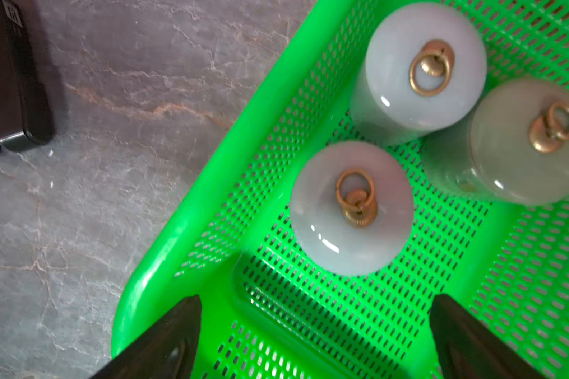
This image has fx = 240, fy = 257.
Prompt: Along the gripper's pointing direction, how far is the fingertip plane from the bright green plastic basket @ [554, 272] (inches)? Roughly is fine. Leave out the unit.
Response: 3

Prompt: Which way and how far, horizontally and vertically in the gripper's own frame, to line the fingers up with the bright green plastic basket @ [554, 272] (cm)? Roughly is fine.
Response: right by 18 / down by 6

